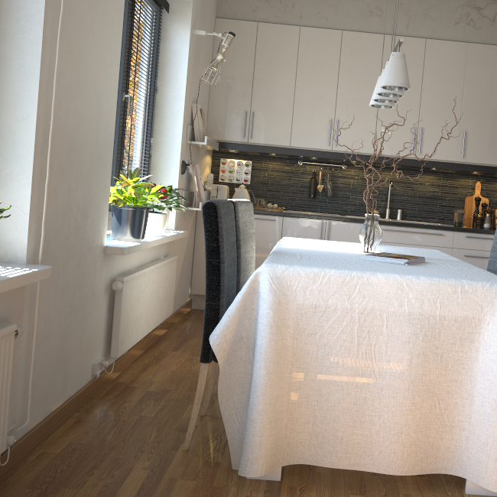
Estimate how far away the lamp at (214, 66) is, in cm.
477.2
